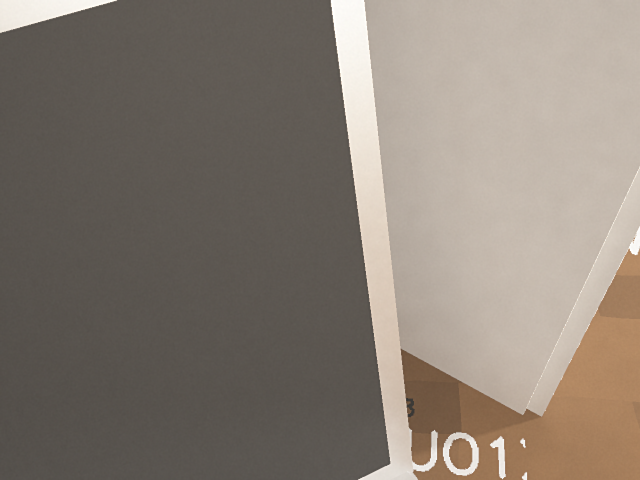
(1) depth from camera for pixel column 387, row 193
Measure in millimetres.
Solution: 281 millimetres
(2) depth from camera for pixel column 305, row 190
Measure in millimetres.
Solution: 220 millimetres
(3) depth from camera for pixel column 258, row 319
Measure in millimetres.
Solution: 236 millimetres
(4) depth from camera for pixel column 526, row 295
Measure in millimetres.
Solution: 277 millimetres
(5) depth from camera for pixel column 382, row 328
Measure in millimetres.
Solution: 261 millimetres
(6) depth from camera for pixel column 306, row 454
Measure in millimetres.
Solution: 274 millimetres
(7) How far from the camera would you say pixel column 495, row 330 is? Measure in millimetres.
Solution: 301 millimetres
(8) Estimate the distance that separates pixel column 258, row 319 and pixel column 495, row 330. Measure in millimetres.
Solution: 106 millimetres
